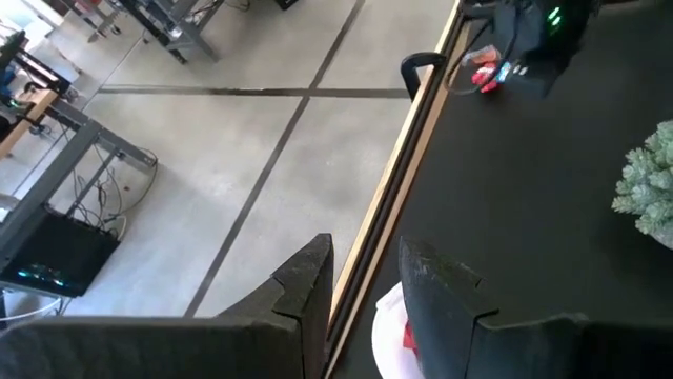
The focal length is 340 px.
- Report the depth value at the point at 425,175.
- Around 24.1 inches.
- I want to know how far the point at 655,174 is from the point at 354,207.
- Around 54.7 inches.
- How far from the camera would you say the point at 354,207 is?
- Around 67.6 inches.
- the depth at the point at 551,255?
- Around 18.1 inches.
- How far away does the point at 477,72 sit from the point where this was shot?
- Around 25.7 inches.
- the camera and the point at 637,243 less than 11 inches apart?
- No.
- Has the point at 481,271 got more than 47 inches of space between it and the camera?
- No.
